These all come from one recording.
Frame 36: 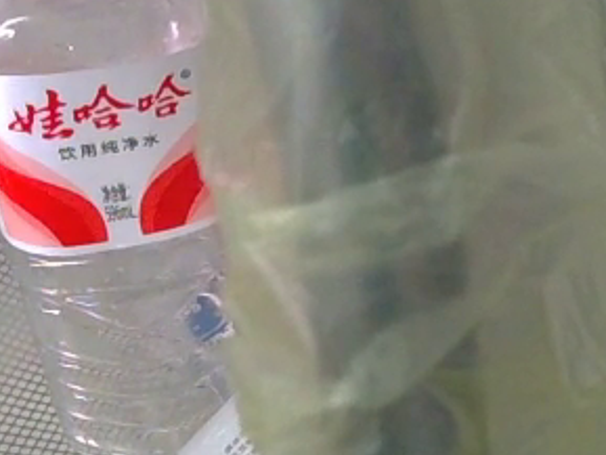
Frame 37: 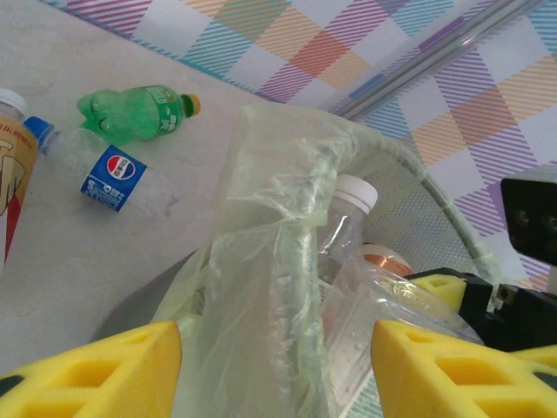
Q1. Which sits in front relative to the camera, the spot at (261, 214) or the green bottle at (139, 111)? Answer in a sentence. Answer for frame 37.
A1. Looking at the spot at (261, 214) and the green bottle at (139, 111), what sits nearer the lens is the spot at (261, 214).

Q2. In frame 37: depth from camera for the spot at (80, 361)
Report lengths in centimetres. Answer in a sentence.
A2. The distance between the lens and the spot at (80, 361) is 7.0 cm.

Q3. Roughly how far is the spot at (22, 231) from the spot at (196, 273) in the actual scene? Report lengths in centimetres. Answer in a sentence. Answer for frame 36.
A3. The segment joining the spot at (22, 231) and the spot at (196, 273) has a length of 4.3 cm.

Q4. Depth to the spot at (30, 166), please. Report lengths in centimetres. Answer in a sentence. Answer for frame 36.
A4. The camera is separated from the spot at (30, 166) by 17.5 cm.

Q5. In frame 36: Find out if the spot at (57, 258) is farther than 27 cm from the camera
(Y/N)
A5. N

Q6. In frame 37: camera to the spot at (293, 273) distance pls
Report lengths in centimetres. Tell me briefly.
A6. The spot at (293, 273) sits 11.0 cm from the camera.

